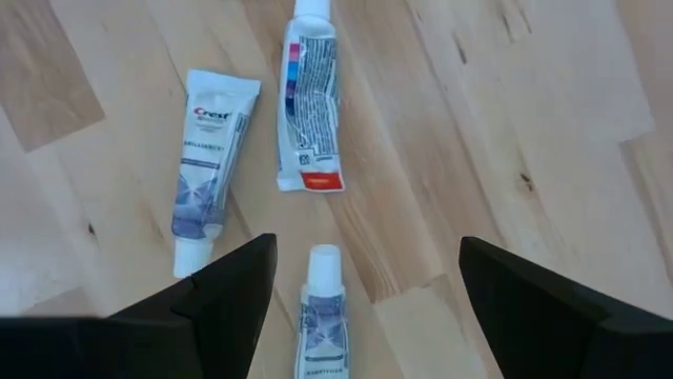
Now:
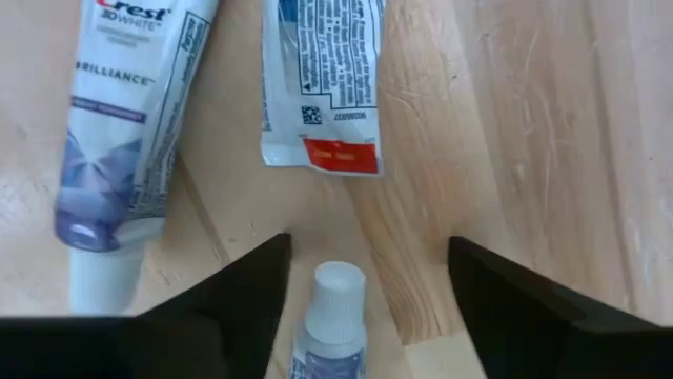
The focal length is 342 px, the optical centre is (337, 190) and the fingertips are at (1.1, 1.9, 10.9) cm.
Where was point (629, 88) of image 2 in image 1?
[476, 135]
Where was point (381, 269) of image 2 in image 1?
[352, 251]
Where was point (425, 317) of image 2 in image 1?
[383, 283]
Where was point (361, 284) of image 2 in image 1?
[338, 253]
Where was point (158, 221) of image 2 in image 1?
[220, 226]
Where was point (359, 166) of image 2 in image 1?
[331, 186]
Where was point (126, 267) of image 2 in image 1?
[205, 251]
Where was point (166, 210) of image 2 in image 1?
[224, 221]
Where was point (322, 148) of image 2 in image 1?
[310, 177]
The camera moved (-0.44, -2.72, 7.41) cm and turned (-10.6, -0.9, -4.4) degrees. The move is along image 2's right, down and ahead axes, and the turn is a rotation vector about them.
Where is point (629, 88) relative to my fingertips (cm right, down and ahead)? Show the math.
Match in image 1: (476, 135)
Lens distortion: small
Without the rotation = (476, 135) rotated by (10.6, 0.9, 4.4) degrees = (495, 79)
Parallax in x = 495 - 629 = -134 px
Pixels from centre = 495 - 337 = 158 px
Depth = (focal length * move right - pixels from centre * move ahead) / parallax = (342 * (-0.44) - 158 * 7.41) / (-134) = (-150.48 - 1170.78) / (-134) = -1321.26 / (-134) = 9.9 cm
Right of the camera = (x - centre x) * depth / focal length = (629 - 337) * 9.9 / 342 = 8.5 cm
Down from the camera = (y - centre y) * depth / focal length = (88 - 190) * 9.9 / 342 = -3.0 cm
Offset = (right, down, depth) - fingertips = (8.5, -3.0, 9.9) - (1.1, 1.9, 10.9) = (7.4, -4.9, -1.0) cm
If I closed now, would that point be between the fingertips? no
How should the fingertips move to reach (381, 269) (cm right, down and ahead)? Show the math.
Match in image 1: (352, 251)
Lens distortion: small
Without the rotation = (352, 251) rotated by (10.6, 0.9, 4.4) degrees = (355, 188)
Parallax in y = 188 - 269 = -81 px
Pixels from centre = 188 - 190 = -2 px
Depth = (focal length * move down - pixels from centre * move ahead) / parallax = (342 * (-2.72) - (-2) * 7.41) / (-81) = (-930.24 - (-14.82)) / (-81) = -915.42 / (-81) = 11.3 cm
Right of the camera = (x - centre x) * depth / focal length = (381 - 337) * 11.3 / 342 = 1.5 cm
Down from the camera = (y - centre y) * depth / focal length = (269 - 190) * 11.3 / 342 = 2.6 cm
Offset = (right, down, depth) - fingertips = (1.5, 2.6, 11.3) - (1.1, 1.9, 10.9) = (0.4, 0.7, 0.4) cm
If I closed now, would that point be between the fingertips? yes
